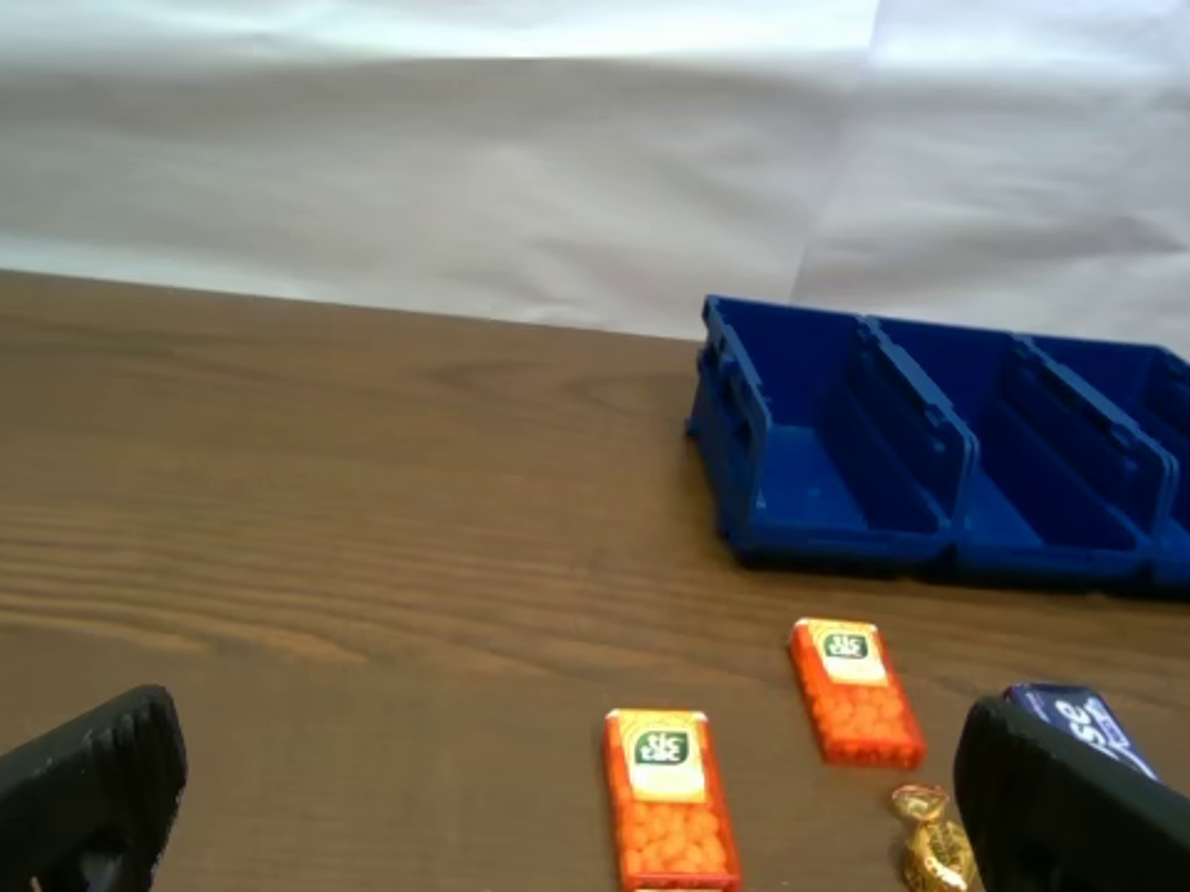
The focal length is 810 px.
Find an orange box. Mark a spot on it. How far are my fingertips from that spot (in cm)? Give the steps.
Where the fingertips would meet: at (554, 745), depth ≈ 9.6 cm
Orange box: at (673, 818), depth ≈ 26.3 cm
Forward = object depth - fingertip depth = 26.3 - 9.6 = 16.7 cm
Right of the fingertips ≈ 3.9 cm
Down from the fingertips ≈ 8.6 cm
Distance = √(forward² + right² + down²) = √(16.7² + 3.9² + 8.6²) = 19.2 cm
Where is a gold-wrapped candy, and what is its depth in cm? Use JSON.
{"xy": [913, 804], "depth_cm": 28.8}
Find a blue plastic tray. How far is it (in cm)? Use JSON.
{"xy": [963, 449], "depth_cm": 36.3}
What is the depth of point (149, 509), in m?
0.383
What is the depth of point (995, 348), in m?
0.490
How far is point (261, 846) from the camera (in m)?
0.249
